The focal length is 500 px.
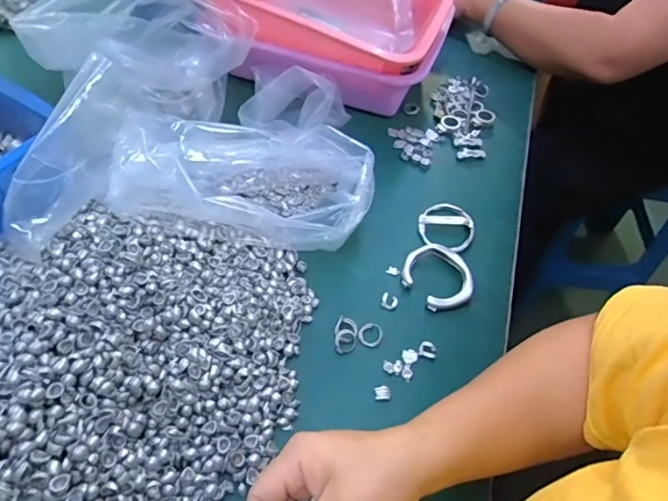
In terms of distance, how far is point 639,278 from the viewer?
3.635 feet

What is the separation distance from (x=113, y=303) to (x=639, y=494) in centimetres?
37.9

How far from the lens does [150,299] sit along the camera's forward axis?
423mm

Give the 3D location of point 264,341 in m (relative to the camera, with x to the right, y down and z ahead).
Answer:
(-0.062, 0.081, 0.446)

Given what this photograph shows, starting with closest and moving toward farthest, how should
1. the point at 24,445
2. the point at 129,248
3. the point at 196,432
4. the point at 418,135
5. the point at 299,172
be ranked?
the point at 24,445 → the point at 196,432 → the point at 129,248 → the point at 299,172 → the point at 418,135

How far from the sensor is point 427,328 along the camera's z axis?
472 millimetres

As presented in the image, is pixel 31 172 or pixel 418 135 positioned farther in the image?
pixel 418 135

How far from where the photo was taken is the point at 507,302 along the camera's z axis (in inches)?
19.55

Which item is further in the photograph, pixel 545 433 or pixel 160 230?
pixel 160 230

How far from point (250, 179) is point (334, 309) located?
0.18m

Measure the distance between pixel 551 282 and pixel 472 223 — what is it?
75.3 centimetres

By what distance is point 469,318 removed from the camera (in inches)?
19.06

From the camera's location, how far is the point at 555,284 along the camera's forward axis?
1.19 m

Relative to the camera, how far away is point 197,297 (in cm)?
43.4

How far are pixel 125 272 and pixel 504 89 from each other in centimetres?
54.6

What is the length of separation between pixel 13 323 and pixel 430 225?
0.39 m

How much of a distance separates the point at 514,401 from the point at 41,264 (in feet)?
1.28

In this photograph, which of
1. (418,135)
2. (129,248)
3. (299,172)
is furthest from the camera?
(418,135)

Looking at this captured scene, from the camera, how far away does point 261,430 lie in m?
0.41

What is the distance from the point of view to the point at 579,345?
348 mm

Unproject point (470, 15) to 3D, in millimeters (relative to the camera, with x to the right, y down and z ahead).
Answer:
(199, -343, 724)

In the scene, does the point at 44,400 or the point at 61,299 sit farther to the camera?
the point at 61,299

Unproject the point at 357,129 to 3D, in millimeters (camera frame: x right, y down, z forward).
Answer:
(30, -154, 628)
